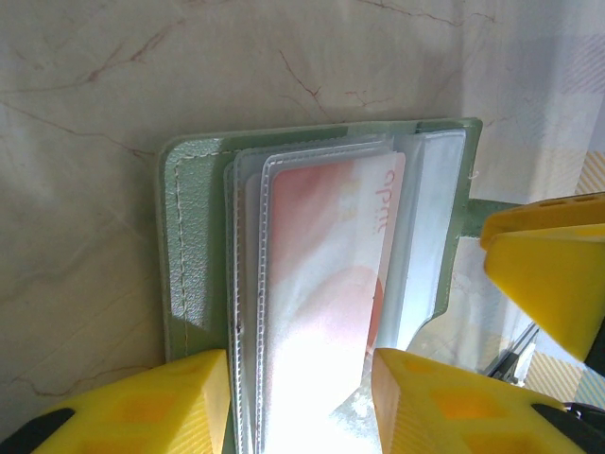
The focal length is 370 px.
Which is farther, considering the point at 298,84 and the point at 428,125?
the point at 428,125

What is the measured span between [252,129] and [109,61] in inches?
1.34

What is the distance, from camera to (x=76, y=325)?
7.0cm

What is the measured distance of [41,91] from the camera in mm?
57

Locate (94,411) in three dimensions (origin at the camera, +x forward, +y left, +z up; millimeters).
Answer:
(62, 34, -31)

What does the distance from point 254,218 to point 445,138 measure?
0.104 meters

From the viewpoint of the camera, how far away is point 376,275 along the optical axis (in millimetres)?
126

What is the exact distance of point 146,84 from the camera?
0.224ft

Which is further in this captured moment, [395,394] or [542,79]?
[542,79]

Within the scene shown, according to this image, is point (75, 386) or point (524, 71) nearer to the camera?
point (75, 386)

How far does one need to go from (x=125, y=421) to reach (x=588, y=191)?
2.431 feet

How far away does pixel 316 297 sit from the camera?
0.104 m

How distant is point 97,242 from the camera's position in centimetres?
6.9

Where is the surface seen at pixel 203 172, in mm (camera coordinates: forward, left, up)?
(74, 19, 11)

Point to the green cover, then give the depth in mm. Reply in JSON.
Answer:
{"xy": [195, 236], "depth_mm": 77}

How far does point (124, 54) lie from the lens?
0.064 m

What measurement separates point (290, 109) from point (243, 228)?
3.5 centimetres

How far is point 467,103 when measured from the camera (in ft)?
0.580
